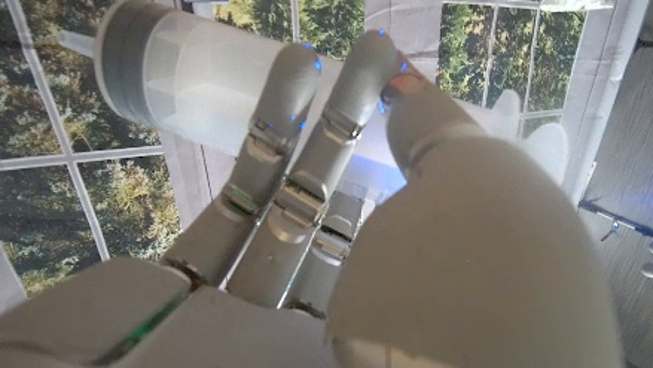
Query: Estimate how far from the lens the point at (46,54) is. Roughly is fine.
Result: Roughly 450 millimeters.
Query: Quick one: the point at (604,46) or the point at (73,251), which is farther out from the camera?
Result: The point at (604,46).
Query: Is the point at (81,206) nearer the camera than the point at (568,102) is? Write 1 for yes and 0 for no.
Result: 1
